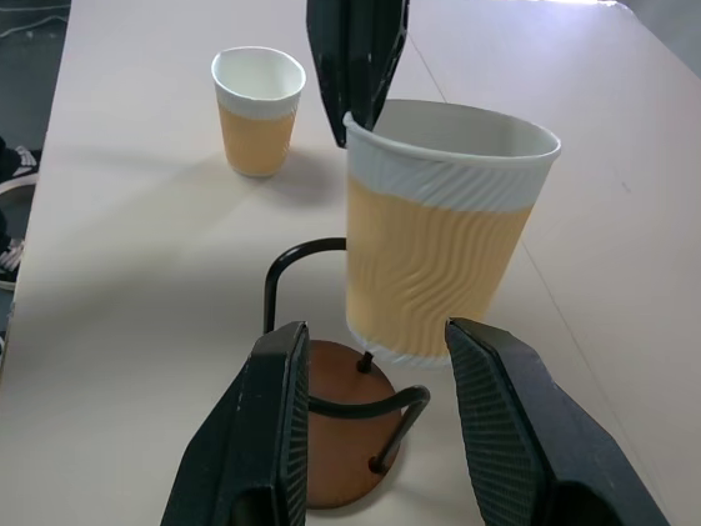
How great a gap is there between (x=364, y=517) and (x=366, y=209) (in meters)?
0.189

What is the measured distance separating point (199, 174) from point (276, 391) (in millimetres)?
369

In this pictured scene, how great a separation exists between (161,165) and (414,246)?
0.307m

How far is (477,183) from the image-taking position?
152mm

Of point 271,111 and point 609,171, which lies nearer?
point 271,111

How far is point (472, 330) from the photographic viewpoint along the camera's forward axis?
9.2 cm

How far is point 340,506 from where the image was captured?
0.866 feet

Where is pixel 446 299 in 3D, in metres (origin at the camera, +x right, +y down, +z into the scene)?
(0.035, 0.013, 0.181)

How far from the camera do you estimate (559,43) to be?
2.188ft

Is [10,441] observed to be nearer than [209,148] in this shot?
Yes

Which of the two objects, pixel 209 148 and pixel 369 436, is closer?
pixel 369 436

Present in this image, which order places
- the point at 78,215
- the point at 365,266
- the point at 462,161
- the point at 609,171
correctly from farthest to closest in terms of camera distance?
the point at 609,171 > the point at 78,215 > the point at 365,266 > the point at 462,161

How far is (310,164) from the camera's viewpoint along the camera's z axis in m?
0.441

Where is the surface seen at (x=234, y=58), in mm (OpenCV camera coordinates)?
(-93, -164, 390)

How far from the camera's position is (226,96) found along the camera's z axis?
1.180 ft

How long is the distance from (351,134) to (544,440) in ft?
0.392

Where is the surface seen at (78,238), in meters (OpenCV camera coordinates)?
(-0.198, -0.018, 0.348)

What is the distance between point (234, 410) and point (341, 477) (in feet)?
0.729

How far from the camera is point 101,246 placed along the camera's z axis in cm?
34.7

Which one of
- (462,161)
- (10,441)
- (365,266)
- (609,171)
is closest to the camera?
(462,161)

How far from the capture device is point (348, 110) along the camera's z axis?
0.570 ft

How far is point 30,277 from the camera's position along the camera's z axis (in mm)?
321

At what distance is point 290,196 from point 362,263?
23.9cm
